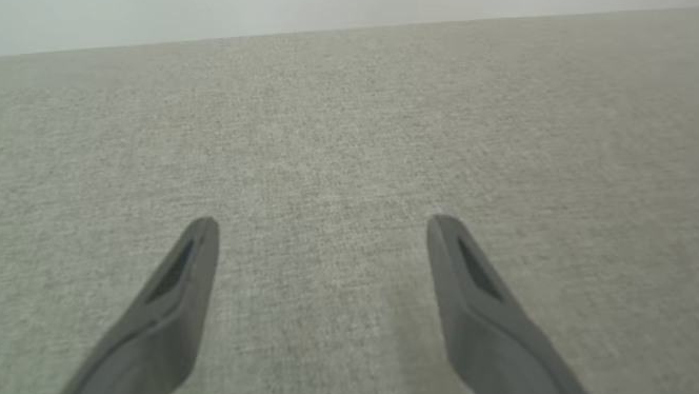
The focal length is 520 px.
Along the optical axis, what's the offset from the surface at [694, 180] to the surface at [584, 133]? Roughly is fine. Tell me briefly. Around 3cm deeper.
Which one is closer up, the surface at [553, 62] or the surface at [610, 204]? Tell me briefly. Should be the surface at [610, 204].
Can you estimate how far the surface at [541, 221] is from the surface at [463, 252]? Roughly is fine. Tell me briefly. ~7cm
